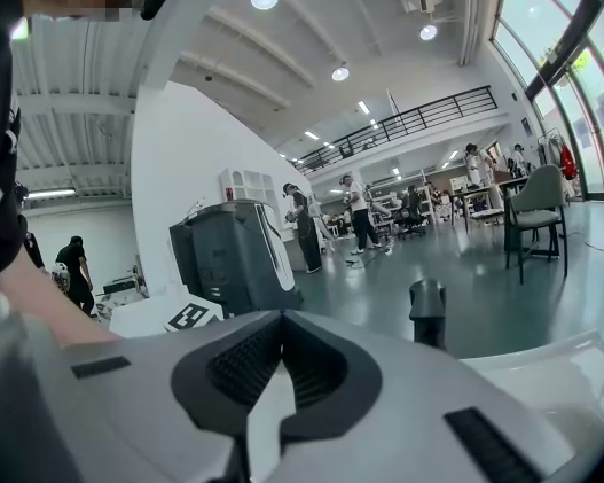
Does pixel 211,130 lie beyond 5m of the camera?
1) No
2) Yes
1) No
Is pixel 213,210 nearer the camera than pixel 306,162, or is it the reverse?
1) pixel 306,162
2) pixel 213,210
2) pixel 213,210
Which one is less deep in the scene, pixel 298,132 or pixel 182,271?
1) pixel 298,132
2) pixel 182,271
2) pixel 182,271
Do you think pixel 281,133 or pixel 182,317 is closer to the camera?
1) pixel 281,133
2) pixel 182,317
2) pixel 182,317
